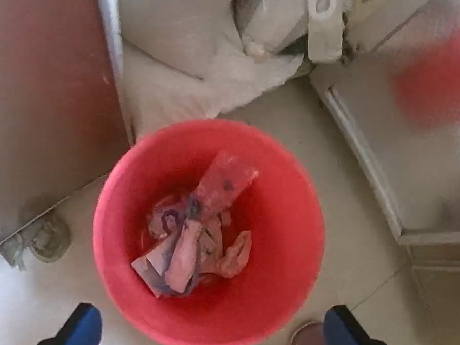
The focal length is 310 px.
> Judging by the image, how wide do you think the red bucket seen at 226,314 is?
about 22.0 centimeters
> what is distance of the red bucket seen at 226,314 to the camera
about 35.9 centimeters
